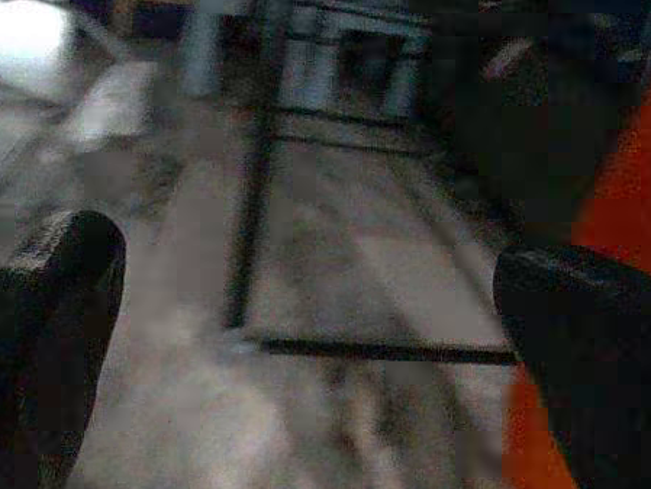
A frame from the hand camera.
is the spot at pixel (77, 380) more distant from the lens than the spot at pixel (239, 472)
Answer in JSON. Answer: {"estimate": false}
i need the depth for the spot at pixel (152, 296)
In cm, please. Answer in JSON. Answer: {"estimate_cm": 95.6}
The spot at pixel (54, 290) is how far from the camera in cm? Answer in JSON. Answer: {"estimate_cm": 7.0}
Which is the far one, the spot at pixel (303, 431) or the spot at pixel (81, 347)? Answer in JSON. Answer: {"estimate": "spot at pixel (303, 431)"}
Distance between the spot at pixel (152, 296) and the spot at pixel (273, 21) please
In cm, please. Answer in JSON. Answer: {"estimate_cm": 48.2}
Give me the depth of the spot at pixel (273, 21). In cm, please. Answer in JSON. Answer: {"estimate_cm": 74.3}
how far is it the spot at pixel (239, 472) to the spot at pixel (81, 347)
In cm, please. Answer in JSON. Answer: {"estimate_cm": 78.0}
